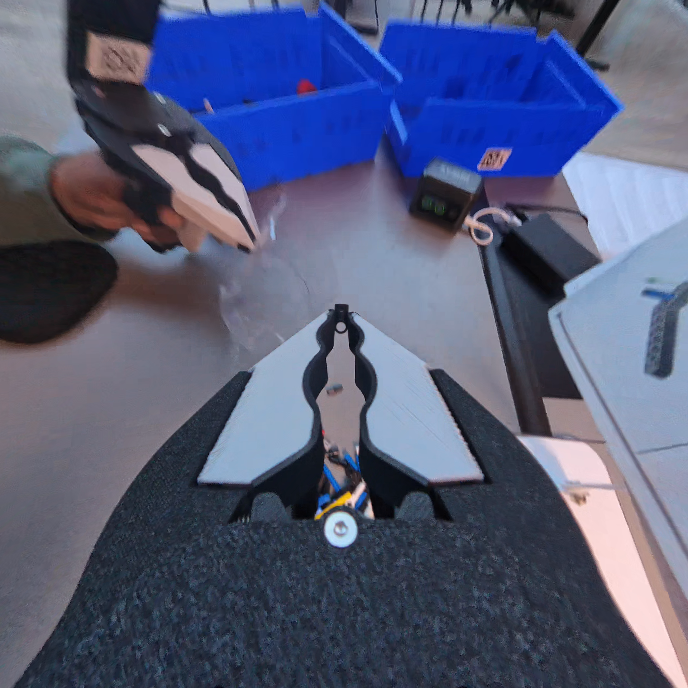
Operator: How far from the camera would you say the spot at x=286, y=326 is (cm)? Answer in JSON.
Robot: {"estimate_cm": 29.3}
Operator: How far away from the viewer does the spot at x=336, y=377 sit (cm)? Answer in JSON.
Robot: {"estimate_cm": 29.3}
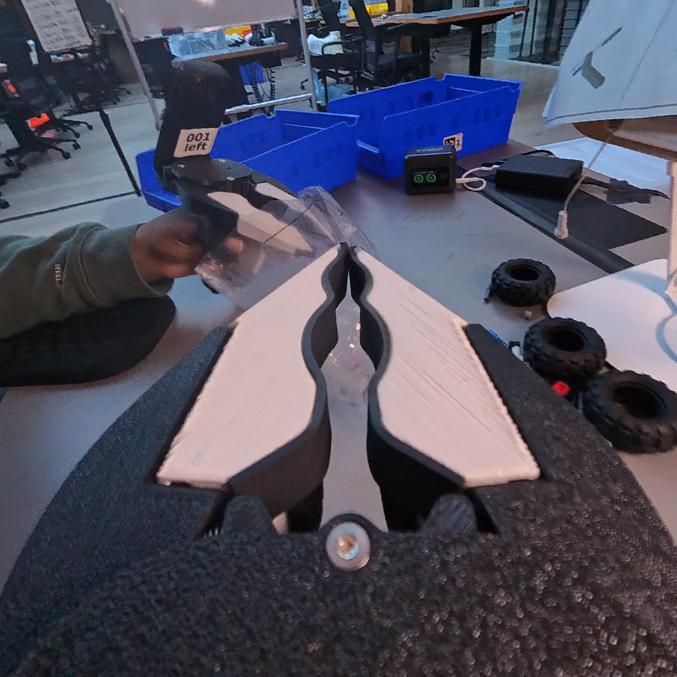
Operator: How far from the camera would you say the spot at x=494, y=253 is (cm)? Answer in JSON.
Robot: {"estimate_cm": 43.8}
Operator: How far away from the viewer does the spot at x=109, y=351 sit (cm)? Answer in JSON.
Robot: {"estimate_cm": 37.8}
